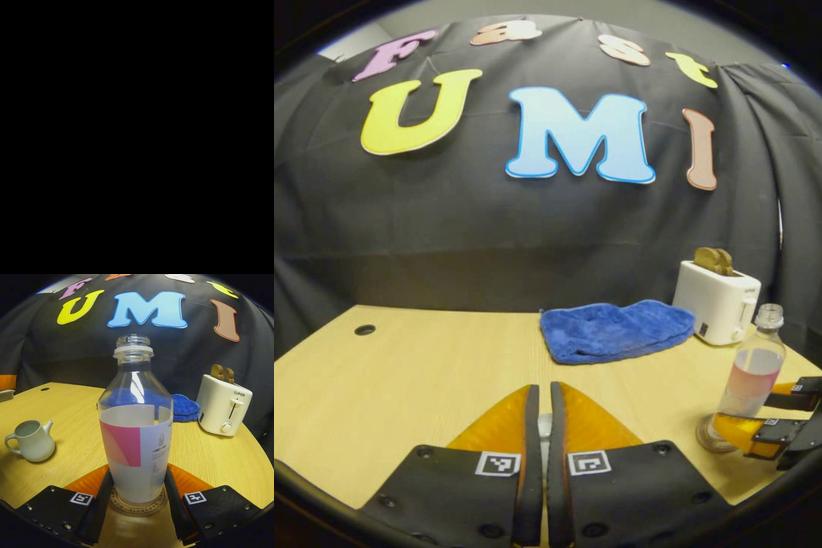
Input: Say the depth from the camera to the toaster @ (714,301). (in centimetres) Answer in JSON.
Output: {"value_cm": 44.2}
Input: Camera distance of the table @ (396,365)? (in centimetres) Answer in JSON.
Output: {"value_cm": 36.7}
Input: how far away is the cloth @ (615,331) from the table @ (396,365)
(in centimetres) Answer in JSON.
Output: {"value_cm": 46.1}
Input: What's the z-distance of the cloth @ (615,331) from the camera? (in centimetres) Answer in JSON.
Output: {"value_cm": 50.4}
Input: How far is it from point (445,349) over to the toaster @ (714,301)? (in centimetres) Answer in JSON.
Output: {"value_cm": 59.2}
